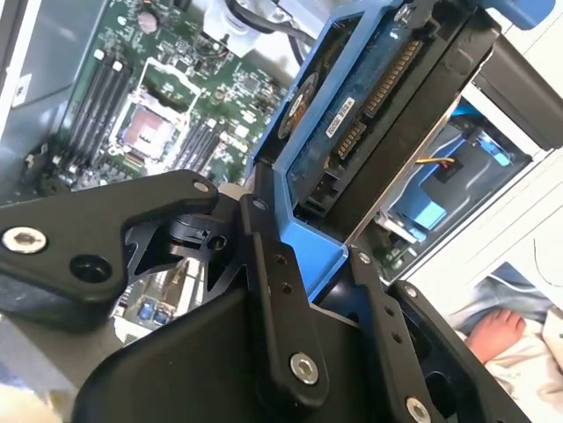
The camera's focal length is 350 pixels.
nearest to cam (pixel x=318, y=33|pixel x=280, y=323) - Pixel x=280, y=323
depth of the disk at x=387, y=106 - 11.4 cm
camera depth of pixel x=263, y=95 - 41.8 cm
